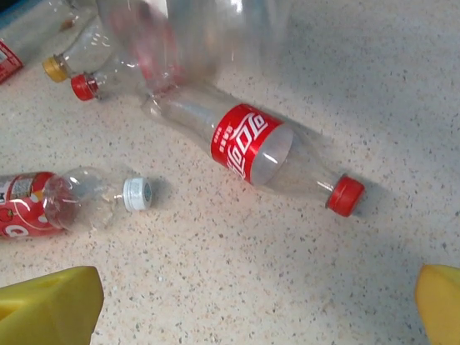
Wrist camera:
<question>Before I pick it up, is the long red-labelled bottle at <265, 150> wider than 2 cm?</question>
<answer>Yes</answer>
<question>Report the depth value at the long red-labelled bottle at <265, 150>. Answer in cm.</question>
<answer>25.9 cm</answer>
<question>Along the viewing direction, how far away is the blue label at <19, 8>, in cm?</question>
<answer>56.4 cm</answer>
